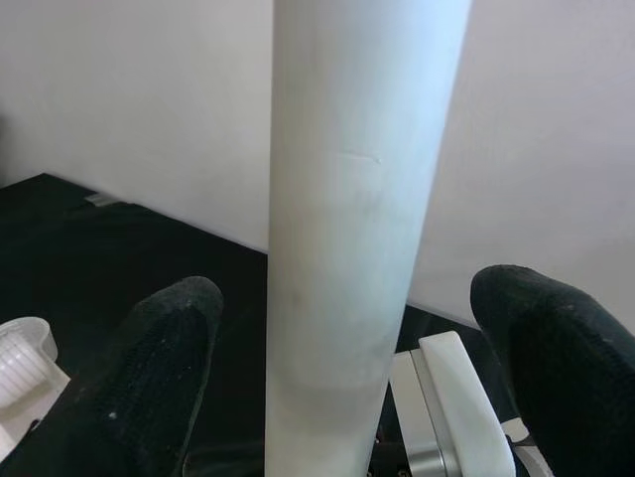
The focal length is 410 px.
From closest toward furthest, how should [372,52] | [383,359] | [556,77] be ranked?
[372,52] < [383,359] < [556,77]

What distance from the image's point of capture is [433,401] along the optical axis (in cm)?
11.6

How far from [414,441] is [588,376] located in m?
0.063

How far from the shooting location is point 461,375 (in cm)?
11.9

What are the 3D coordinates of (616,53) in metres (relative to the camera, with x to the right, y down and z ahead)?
(0.218, -0.135, 0.294)

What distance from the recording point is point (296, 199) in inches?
3.00

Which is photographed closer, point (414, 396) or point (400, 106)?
point (400, 106)

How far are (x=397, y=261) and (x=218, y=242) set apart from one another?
18.19 inches

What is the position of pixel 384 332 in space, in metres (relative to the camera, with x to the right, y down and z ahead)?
(0.014, 0.022, 0.091)

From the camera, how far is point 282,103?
70 mm

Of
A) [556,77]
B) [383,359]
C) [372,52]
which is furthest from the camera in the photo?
[556,77]

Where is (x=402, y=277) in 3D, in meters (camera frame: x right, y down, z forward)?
(0.018, 0.009, 0.089)

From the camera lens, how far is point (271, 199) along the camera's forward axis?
82mm

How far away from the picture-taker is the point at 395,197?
74mm

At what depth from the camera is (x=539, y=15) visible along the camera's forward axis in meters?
0.300

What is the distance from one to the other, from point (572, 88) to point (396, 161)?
324mm

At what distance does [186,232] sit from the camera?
542mm

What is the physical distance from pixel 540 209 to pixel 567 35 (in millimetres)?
145

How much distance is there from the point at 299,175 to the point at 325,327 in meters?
0.032

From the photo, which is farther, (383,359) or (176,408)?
(383,359)

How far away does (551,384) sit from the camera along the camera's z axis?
0.070 metres

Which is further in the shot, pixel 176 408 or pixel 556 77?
pixel 556 77

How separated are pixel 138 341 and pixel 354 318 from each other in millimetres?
42
